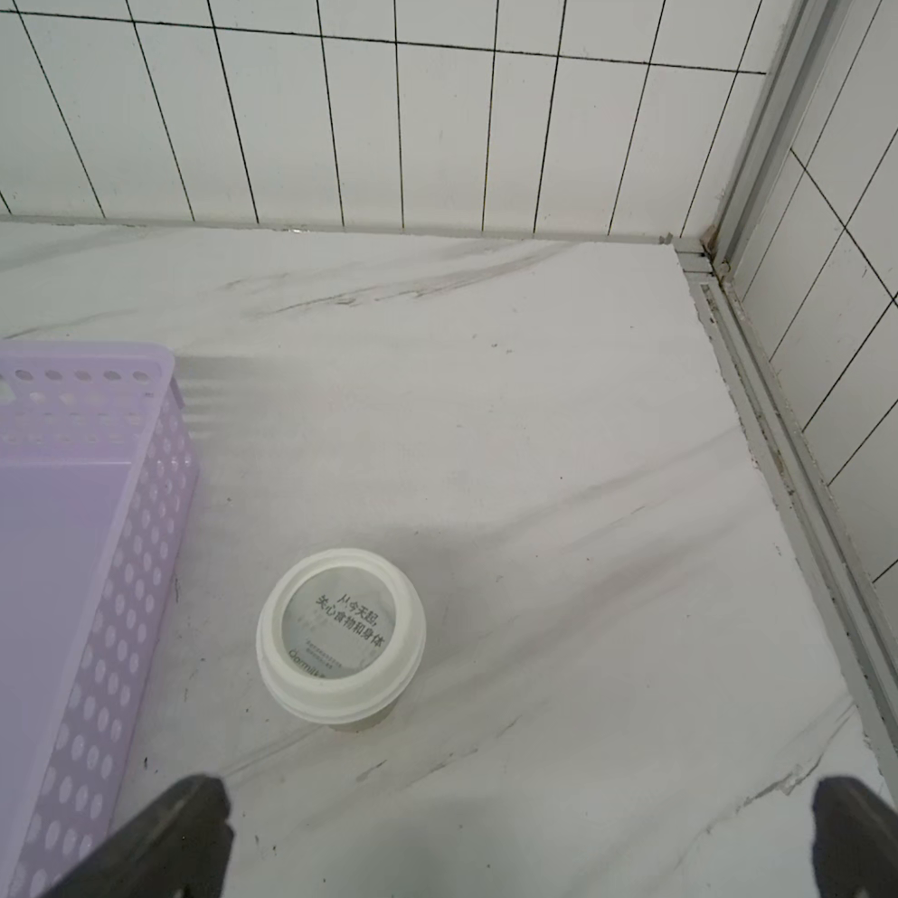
How wide is the yogurt cup at [341, 630], so I know how far to open the claw? Answer in cm. Number only. -> 6.9
What's the range from the camera to the yogurt cup at [341, 630]? Answer in cm. Number only. -> 27.0
